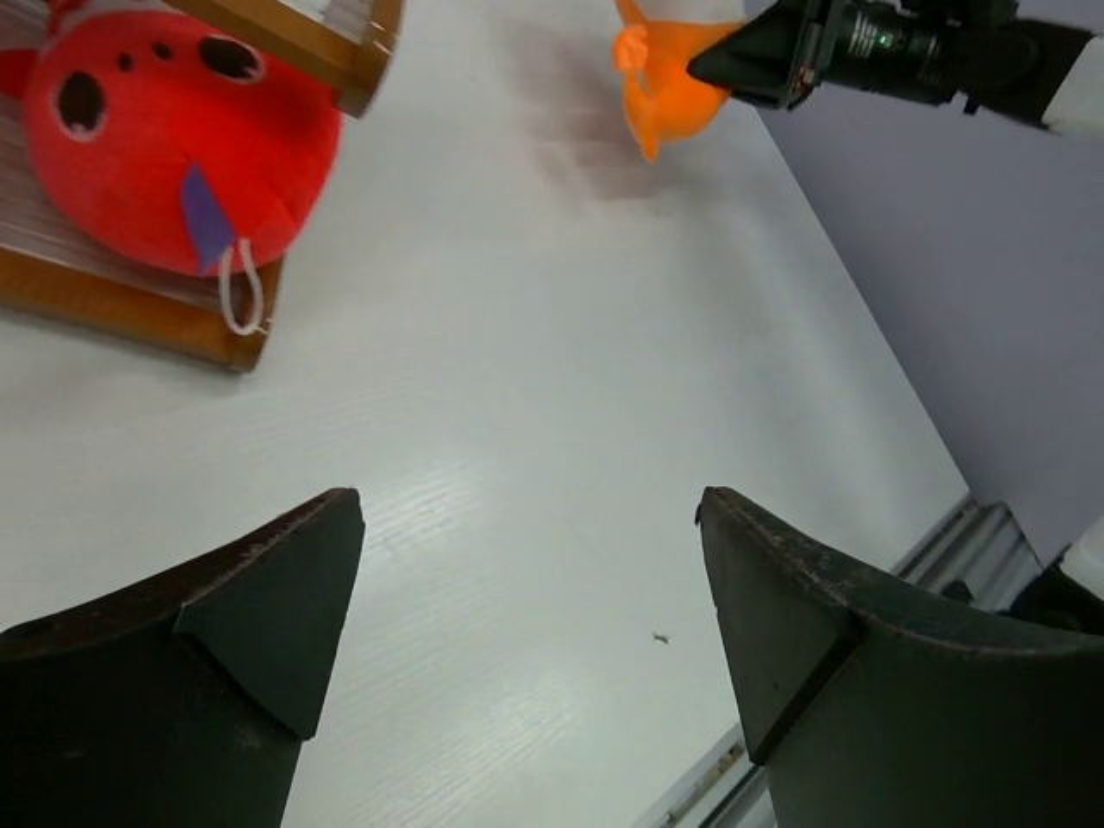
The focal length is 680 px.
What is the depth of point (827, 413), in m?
0.641
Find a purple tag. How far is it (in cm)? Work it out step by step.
Pixel: (213, 233)
Endpoints: (191, 165), (220, 257)
Span in pixels = sqrt((220 - 191)^2 + (257 - 165)^2) = 96 px
True span ≈ 3.3 cm
Depth = focal length * true span / span in pixels = 680 * 3.3 / 96 = 23.4 cm
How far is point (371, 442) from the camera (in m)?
0.353
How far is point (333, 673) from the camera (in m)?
0.298
